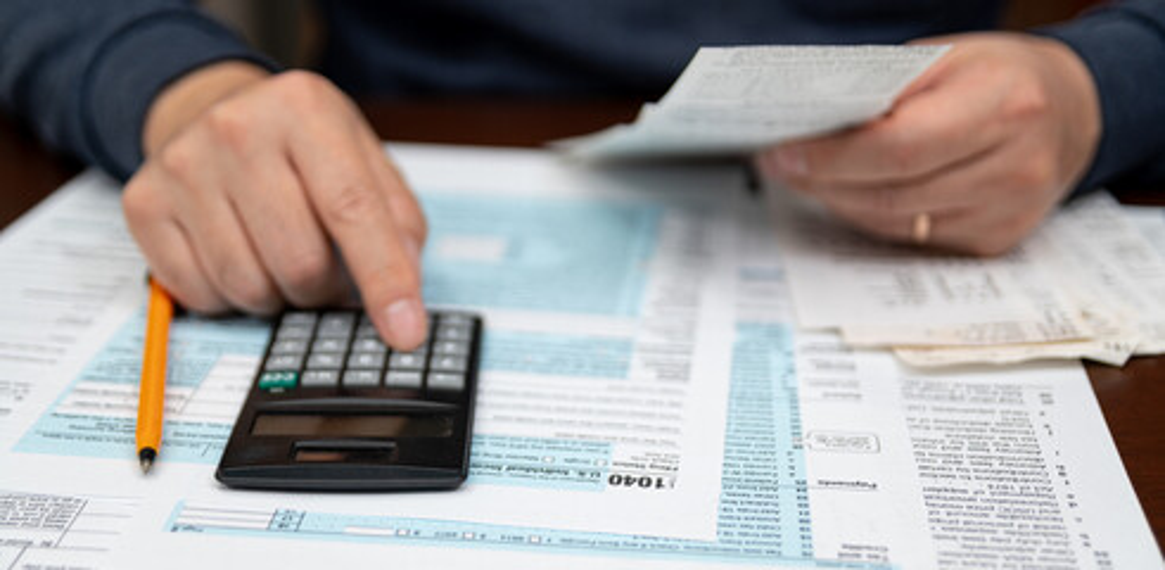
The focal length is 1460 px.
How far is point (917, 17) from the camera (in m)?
0.747
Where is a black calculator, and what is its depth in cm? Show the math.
Location: (357, 407)
Opposite edges: (231, 435), (475, 381)
Size in the image = √((475 - 231)² + (435 - 381)²) = 250 px
True size ≈ 8.3 cm
Distance = focal length · true size / size in the image = 1460 · 8.3 / 250 = 48.5 cm
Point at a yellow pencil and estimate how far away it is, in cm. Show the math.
Location: (153, 374)
Opposite edges: (145, 471), (160, 286)
Size in the image = √((160 - 145)² + (471 - 286)²) = 186 px
True size ≈ 6.3 cm
Distance = focal length · true size / size in the image = 1460 · 6.3 / 186 = 49.5 cm
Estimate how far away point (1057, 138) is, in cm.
57.0
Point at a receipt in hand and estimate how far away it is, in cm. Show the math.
Location: (765, 98)
Opposite edges: (561, 146), (945, 51)
Size in the image = √((945 - 561)² + (146 - 51)²) = 396 px
True size ≈ 13.9 cm
Distance = focal length · true size / size in the image = 1460 · 13.9 / 396 = 51.2 cm
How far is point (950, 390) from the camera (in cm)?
50.0
